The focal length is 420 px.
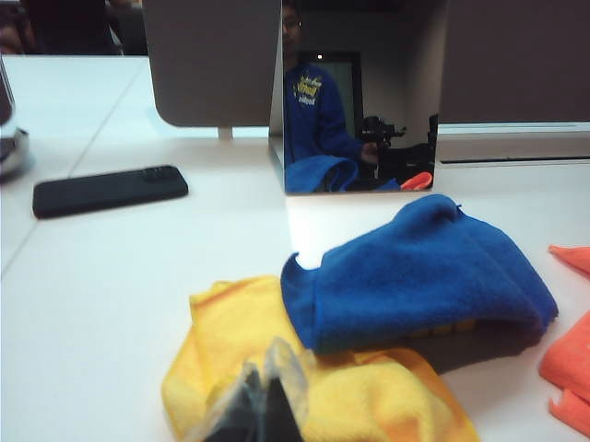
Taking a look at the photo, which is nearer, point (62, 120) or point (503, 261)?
point (503, 261)

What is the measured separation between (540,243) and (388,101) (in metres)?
0.238

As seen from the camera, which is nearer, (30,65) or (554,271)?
(554,271)

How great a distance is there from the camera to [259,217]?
469 millimetres

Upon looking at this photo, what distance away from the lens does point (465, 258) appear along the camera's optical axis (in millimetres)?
291

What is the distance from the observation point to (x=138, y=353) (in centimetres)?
29.6

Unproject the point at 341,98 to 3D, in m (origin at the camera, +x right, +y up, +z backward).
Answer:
(0.047, 0.151, -0.509)

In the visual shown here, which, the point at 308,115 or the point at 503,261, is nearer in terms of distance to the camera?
the point at 503,261

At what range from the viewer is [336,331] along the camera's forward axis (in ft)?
0.808

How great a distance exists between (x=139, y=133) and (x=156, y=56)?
141 mm

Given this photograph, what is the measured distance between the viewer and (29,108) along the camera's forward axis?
2.568ft

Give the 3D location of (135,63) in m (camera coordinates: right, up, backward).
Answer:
(-0.469, 0.445, -1.183)

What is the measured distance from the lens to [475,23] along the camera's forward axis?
66.3cm

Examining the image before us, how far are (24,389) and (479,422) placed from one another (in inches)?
11.27

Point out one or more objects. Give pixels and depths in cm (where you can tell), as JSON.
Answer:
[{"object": "rag", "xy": [419, 271], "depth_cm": 28.2}, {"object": "black phone", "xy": [109, 191], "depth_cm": 48.5}, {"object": "cube", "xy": [442, 328]}]

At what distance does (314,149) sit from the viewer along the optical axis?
0.518 m

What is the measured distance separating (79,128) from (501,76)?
0.714 m

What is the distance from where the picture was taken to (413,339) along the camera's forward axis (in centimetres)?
31.6
